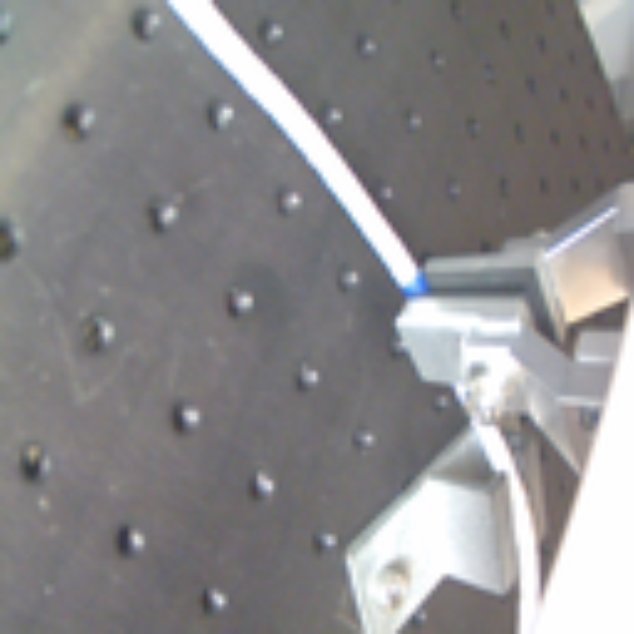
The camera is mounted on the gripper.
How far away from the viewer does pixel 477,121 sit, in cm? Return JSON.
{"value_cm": 18.6}
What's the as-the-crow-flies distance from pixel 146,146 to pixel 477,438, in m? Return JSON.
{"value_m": 0.127}
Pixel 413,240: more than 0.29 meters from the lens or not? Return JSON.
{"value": false}
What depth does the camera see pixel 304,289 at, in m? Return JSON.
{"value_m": 0.138}
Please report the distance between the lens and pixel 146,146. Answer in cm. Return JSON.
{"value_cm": 11.2}
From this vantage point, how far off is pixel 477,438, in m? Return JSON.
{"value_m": 0.174}
